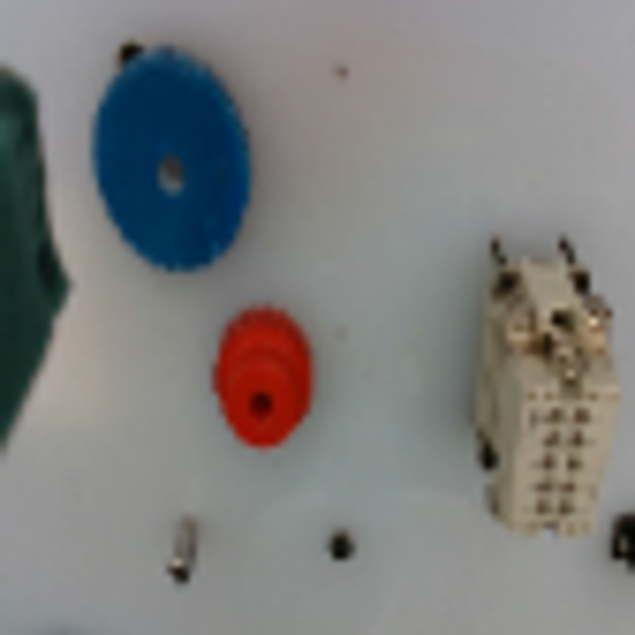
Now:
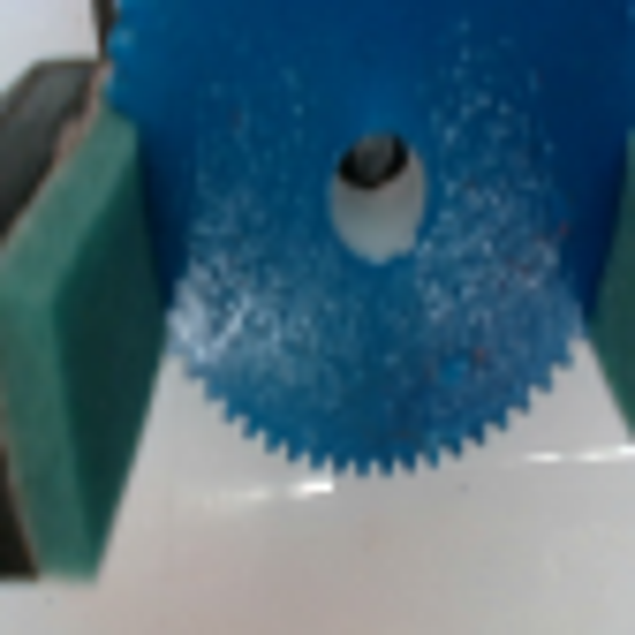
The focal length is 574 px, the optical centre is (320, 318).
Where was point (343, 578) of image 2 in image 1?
out of view
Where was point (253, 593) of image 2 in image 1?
out of view
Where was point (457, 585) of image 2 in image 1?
out of view
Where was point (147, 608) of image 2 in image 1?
out of view
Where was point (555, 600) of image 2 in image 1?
out of view
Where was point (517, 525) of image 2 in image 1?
out of view
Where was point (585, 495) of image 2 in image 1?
out of view
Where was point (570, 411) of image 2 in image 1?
out of view
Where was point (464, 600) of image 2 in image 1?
out of view
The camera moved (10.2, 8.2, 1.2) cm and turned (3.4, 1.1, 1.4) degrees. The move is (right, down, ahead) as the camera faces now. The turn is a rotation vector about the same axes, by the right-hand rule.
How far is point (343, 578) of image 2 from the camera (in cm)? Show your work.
Same point in image 1: out of view, so can't triangulate
Depth by eye: about 30.7 cm
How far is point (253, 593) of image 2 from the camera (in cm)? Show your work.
Same point in image 1: out of view, so can't triangulate
Depth by eye: about 31.1 cm
